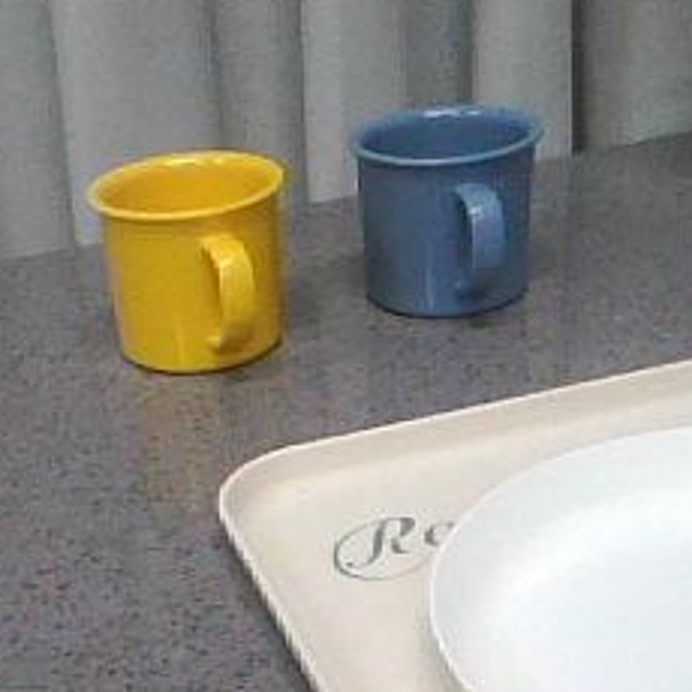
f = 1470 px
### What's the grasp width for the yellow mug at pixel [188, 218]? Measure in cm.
Somewhere near 6.7 centimetres.

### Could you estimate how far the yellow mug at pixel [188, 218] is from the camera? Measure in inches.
The camera is 21.8 inches from the yellow mug at pixel [188, 218].

